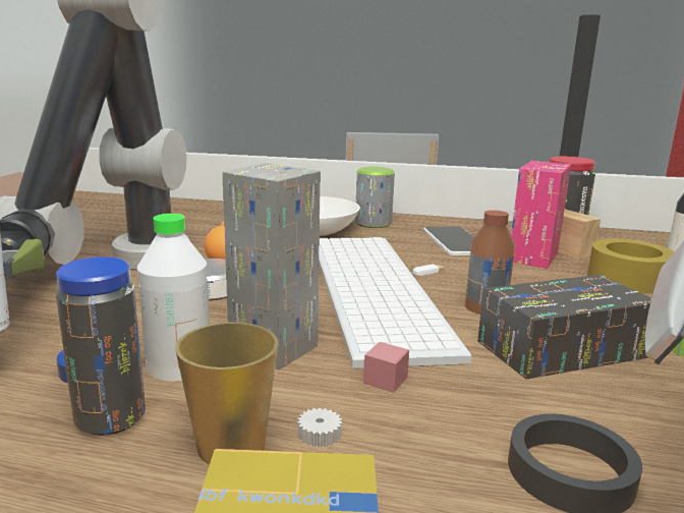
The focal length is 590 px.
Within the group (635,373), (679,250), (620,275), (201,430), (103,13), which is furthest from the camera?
(620,275)

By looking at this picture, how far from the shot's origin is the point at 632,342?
661 millimetres

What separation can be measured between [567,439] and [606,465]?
0.035 metres

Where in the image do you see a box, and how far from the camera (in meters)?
[274, 252], 0.583 meters

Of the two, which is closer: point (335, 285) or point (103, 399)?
point (103, 399)

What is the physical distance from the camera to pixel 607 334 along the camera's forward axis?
643mm

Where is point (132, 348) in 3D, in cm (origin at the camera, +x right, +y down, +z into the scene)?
(-18.0, 7.9, 49.6)

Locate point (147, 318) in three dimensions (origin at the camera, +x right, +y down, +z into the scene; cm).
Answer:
(-19.5, 6.2, 57.9)

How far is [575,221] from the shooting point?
1.001m

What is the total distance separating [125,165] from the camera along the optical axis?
85.6cm

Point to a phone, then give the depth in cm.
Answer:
[451, 239], 106.9 cm

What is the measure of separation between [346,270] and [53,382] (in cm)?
43.2

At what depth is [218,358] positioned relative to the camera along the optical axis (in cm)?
50.5

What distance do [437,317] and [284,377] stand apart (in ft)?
0.710

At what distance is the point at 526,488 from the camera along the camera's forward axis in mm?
461

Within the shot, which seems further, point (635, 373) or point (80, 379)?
point (635, 373)

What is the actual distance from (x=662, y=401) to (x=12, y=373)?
25.86 inches

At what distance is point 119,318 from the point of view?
47.6 centimetres

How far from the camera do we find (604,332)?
0.641m
